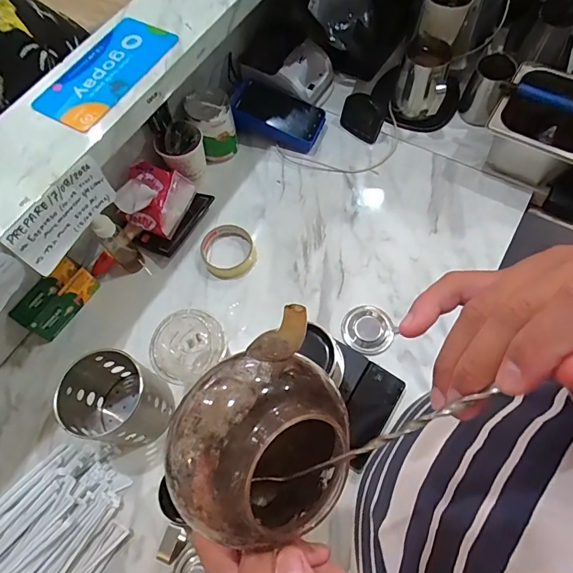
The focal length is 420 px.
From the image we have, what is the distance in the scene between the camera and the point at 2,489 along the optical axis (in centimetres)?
55.4

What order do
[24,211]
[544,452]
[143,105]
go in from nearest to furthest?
[544,452] < [24,211] < [143,105]

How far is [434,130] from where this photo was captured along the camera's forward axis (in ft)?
2.476

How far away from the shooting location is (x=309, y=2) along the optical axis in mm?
711

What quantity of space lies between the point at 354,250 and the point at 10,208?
457mm

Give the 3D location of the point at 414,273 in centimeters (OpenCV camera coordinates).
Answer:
(19.5, -2.0, 64.7)

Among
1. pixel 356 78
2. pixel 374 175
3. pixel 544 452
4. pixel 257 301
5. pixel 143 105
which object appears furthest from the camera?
pixel 356 78

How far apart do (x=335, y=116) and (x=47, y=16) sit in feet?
1.822

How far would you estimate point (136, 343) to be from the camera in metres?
0.633

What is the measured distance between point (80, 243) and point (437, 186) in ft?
1.934

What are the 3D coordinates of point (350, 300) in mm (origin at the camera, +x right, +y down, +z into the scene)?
(97, 21, 644)

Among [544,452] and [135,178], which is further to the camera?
[135,178]

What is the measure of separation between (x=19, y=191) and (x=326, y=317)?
41.6 centimetres

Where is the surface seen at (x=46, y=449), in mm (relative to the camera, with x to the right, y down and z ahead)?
(-319, 216, 563)

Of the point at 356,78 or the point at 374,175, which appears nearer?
the point at 374,175

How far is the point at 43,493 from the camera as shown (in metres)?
0.522

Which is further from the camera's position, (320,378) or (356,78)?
(356,78)

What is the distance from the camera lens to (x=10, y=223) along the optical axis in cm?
42.3

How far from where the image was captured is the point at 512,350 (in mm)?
157

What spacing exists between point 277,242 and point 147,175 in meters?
0.224

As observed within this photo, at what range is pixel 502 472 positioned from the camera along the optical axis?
24.3 centimetres

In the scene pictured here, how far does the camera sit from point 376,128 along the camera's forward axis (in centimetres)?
75.3

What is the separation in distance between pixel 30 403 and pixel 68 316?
5.23 inches
